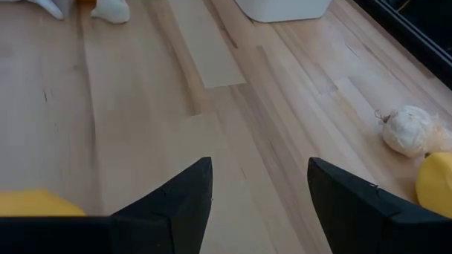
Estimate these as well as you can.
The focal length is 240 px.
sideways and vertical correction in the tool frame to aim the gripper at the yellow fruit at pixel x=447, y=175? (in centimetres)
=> 13.5 cm to the right; 3.6 cm down.
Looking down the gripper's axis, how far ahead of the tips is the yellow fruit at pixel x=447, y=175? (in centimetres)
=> 5.0 cm.
